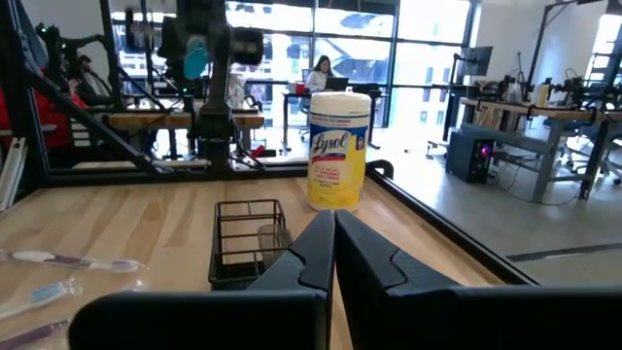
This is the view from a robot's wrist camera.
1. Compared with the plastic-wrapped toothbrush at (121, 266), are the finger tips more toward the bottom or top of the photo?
Top.
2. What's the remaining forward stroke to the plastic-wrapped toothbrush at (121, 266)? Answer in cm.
23
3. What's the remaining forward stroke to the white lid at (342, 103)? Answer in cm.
43
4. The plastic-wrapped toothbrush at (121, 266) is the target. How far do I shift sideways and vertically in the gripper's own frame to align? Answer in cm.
left by 25; down by 20
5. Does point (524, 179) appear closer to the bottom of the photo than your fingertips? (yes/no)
No.
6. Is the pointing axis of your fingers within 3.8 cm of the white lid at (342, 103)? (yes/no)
No.
